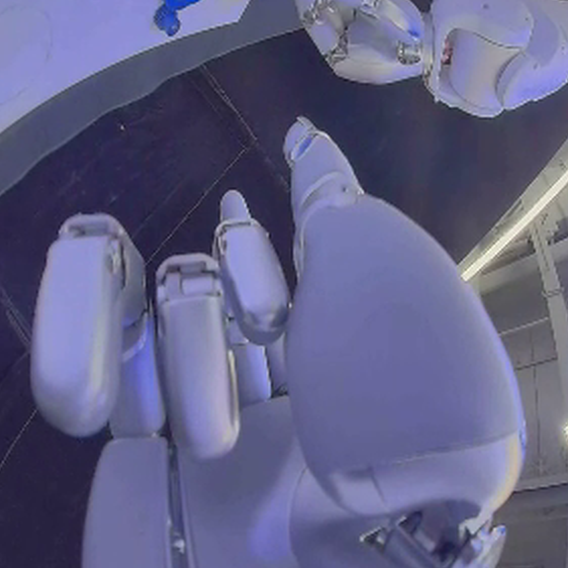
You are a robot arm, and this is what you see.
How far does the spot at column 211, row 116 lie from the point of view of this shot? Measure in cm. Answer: Looks like 80.9 centimetres.
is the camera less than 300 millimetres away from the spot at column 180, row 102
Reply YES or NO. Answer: NO.
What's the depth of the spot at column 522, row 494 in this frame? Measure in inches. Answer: I'd say 46.5 inches.
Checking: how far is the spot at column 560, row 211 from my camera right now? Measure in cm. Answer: Maybe 196.5 centimetres.
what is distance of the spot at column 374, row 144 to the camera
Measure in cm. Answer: Estimated at 91.8 centimetres.
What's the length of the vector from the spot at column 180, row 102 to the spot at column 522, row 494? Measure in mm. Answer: approx 2480 millimetres
